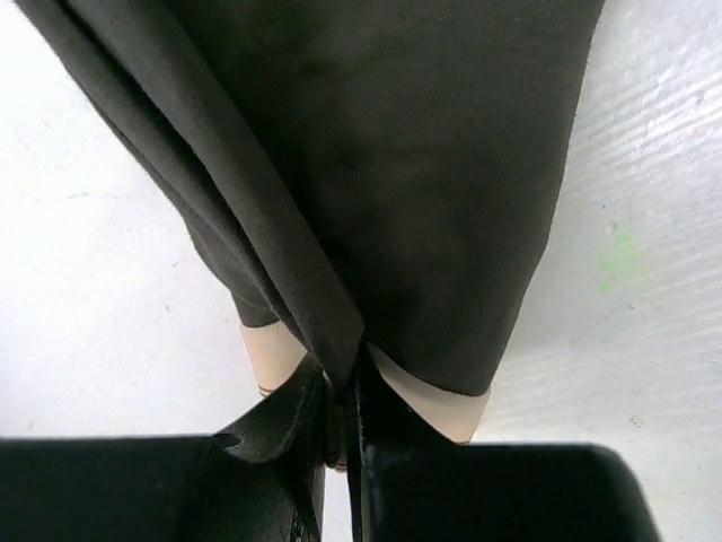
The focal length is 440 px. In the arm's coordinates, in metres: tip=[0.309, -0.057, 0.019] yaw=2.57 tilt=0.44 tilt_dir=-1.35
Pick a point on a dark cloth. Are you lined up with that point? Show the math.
Dark cloth: at (357, 157)
Where the gripper would land: (353, 331)
Gap right in the picture ≈ 0.007 m
Gap up in the picture ≈ 0.065 m
Picture right, in the arm's axes = (cos(yaw), sin(yaw)) = (cos(2.57), sin(2.57)) = (-0.841, 0.541)
Picture up, in the arm's axes = (-sin(yaw), cos(yaw)) = (-0.541, -0.841)
Move = gap right × picture right + gap up × picture up = 0.007 × (-0.841, 0.541) + 0.065 × (-0.541, -0.841) = (-0.041, -0.051) m
Target = tip + move = (0.309, -0.057) + (-0.041, -0.051) = (0.268, -0.108) m
Length of the move = √((-0.041)² + (-0.051)²) = 0.065 m
Lined up (within 0.02 m)? 0.065 ≥ 0.02, so no
